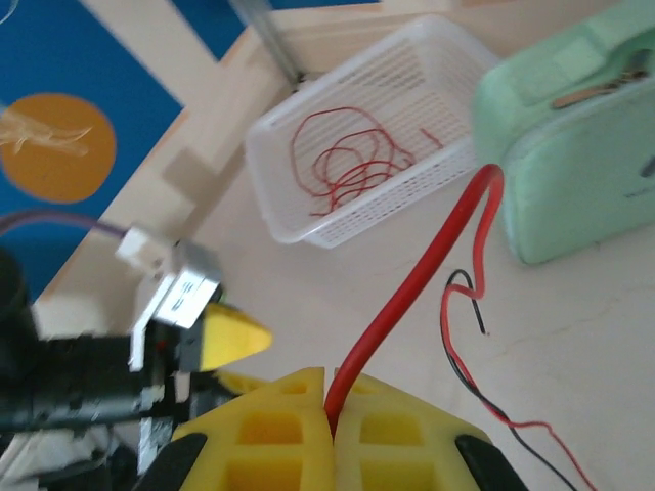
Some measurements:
**the white basket near x=415, y=81 how wide**
34.0 cm

**The mint-green case near x=578, y=161 or the white basket near x=415, y=81: which one is farther away from the camera?**
The white basket

